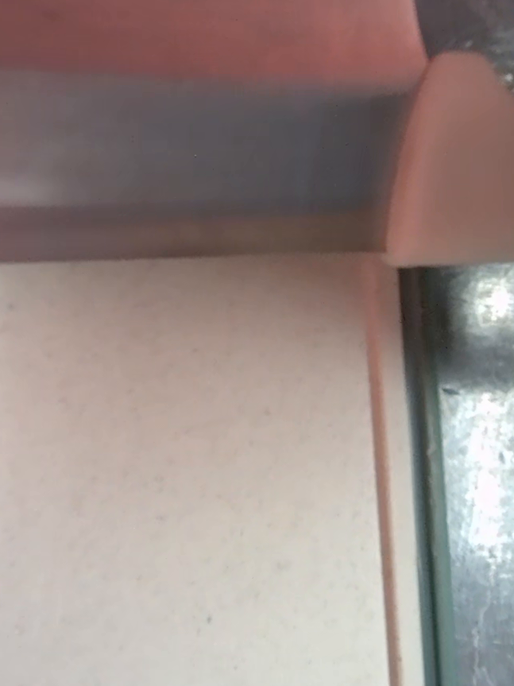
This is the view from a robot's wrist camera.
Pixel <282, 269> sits 96 mm from the camera.
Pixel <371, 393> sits 102 mm from the camera.
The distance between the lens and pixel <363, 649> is 110 mm.
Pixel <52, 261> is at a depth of 89 mm.
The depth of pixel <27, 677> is 101 mm.
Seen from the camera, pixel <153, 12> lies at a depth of 83 mm.
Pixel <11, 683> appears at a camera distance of 101 mm.
